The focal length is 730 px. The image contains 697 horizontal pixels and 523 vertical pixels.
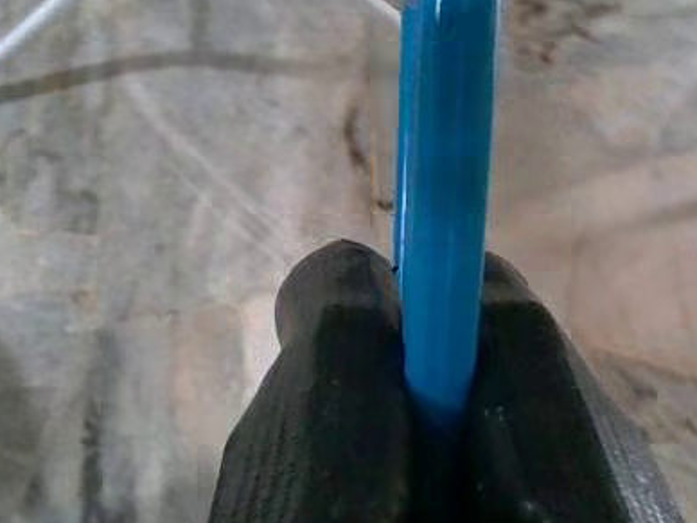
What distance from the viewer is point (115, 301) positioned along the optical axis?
31.26 inches

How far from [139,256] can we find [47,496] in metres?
0.263

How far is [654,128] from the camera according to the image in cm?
90.3

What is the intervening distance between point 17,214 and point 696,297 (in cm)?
78.6

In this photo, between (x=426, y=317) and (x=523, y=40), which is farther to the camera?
(x=523, y=40)

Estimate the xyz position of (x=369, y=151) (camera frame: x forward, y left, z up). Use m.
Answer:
(0.866, -0.024, 0.131)

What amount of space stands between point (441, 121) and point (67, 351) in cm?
78.5

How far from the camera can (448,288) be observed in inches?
2.46

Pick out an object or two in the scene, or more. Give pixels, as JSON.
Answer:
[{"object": "hanger", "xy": [449, 151]}]

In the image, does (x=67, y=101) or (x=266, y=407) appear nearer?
(x=266, y=407)

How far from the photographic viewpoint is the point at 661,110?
2.991ft

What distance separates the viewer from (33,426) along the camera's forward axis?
0.750 metres

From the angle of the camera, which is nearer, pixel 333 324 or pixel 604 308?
pixel 333 324

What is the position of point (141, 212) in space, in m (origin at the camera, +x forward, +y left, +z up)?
(0.826, 0.238, 0.056)

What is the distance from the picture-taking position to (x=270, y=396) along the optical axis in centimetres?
6.4

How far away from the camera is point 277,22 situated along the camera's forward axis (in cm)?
91.6

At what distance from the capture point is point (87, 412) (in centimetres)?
75.6

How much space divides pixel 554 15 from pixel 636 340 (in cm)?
43.2
